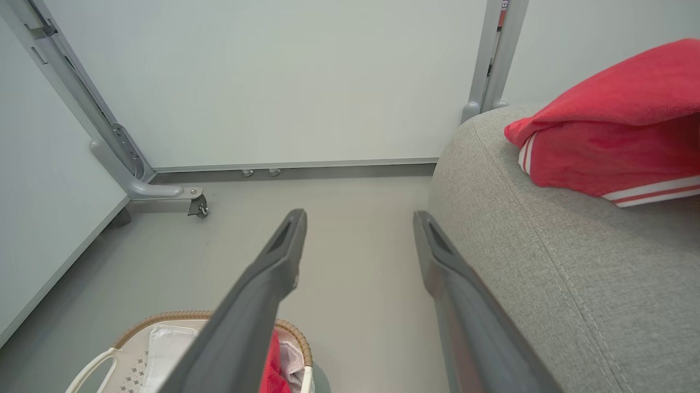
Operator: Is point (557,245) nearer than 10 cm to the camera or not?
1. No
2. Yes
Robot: 1
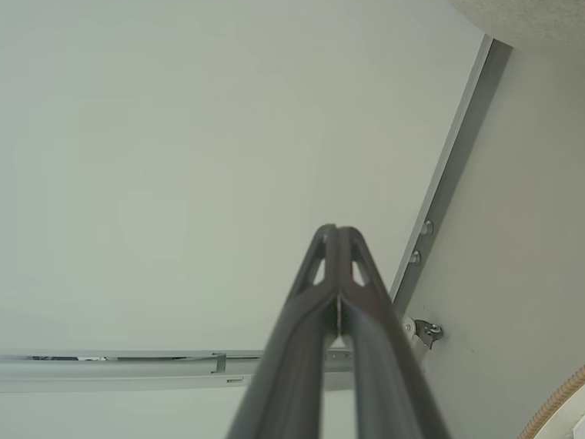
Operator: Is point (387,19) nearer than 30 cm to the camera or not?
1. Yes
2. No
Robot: 2
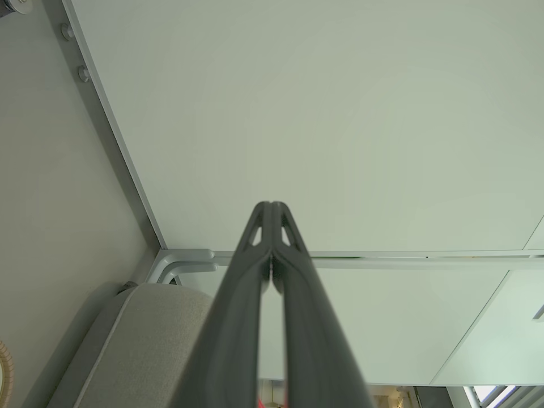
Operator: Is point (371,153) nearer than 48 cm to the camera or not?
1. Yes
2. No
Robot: 2
